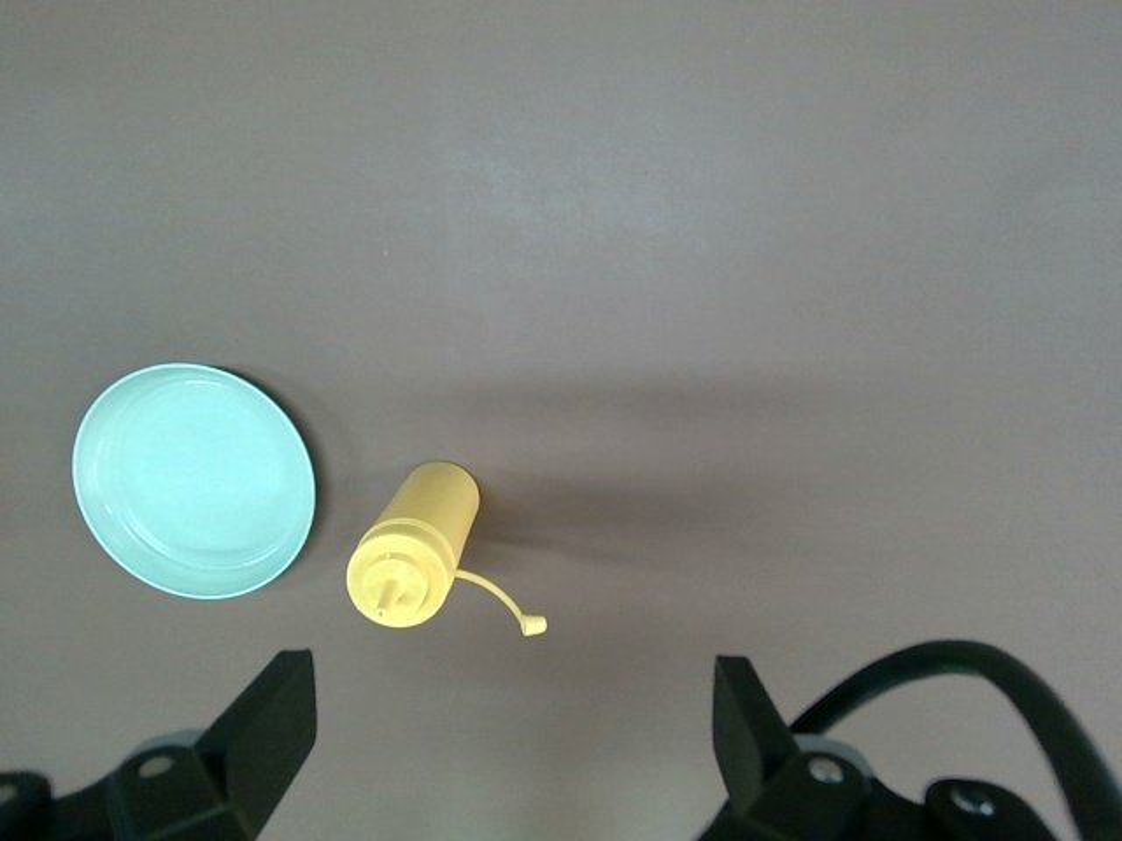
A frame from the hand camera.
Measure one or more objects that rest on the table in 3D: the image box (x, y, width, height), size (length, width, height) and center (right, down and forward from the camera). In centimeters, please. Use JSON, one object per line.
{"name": "yellow squeeze bottle", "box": [347, 463, 200, 173], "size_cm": [12.1, 5.2, 18.9], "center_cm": [-6.4, 8.5, 47.3]}
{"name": "light blue plate", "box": [74, 364, 242, 235], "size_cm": [19.4, 19.1, 2.0], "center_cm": [-30.2, 5.1, 56.3]}

